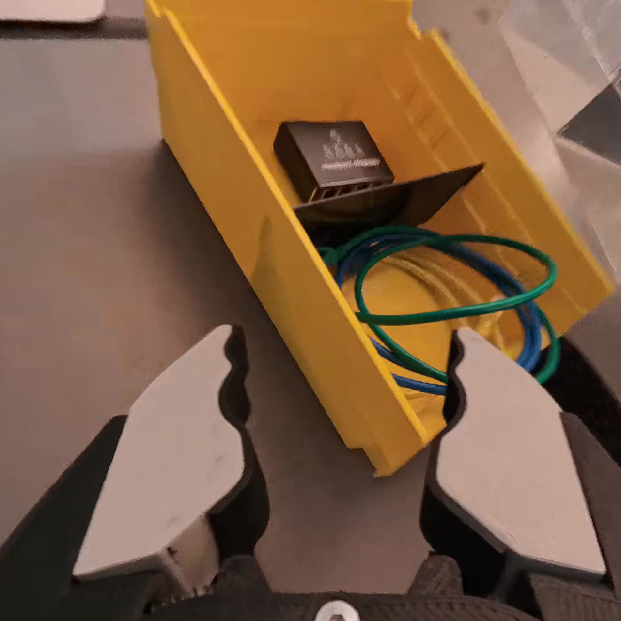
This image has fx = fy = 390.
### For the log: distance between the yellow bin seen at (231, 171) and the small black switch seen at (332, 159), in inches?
Around 4.9 inches, point to point.

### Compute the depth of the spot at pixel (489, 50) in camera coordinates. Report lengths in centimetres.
Close to 60.0 centimetres.

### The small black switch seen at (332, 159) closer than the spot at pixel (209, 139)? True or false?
False.

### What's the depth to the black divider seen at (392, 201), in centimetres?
Approximately 28.5 centimetres.

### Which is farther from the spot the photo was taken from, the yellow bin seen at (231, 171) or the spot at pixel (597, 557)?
Looks like the yellow bin seen at (231, 171).

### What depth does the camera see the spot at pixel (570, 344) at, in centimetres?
Estimated at 34.7 centimetres.

